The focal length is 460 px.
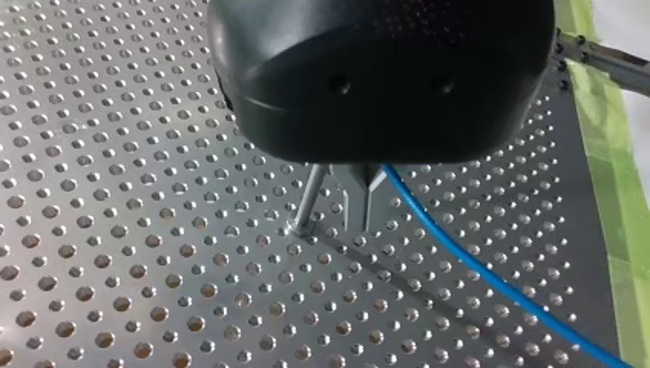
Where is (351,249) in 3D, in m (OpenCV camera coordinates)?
(0.014, 0.033, 0.302)

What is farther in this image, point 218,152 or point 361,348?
point 218,152

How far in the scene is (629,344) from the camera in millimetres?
313

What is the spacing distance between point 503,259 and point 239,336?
188mm

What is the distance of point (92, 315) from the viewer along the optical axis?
0.809 ft

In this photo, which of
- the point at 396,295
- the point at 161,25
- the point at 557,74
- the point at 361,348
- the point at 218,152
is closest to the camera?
the point at 361,348

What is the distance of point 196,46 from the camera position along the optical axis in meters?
0.370

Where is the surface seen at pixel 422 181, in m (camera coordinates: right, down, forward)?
(0.069, -0.013, 0.348)

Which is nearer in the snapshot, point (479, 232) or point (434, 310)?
point (434, 310)

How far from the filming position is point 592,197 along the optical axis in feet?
1.248

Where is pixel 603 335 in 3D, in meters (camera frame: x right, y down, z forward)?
(0.182, 0.091, 0.311)

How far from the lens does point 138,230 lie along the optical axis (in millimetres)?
275

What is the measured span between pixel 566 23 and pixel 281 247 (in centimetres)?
44.1

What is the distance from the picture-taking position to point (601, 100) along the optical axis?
17.74 inches

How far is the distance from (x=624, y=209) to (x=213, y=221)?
32.6 centimetres

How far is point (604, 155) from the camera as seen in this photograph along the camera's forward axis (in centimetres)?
41.2

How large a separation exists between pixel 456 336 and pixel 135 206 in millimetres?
212

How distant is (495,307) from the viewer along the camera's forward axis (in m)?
0.303

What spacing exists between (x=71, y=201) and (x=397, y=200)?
0.686 ft

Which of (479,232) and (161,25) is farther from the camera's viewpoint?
(161,25)

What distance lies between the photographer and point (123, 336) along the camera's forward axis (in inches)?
9.53

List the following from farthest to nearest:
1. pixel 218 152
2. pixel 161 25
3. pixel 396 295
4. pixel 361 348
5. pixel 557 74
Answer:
1. pixel 557 74
2. pixel 161 25
3. pixel 218 152
4. pixel 396 295
5. pixel 361 348

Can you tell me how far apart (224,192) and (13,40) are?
19.3 centimetres
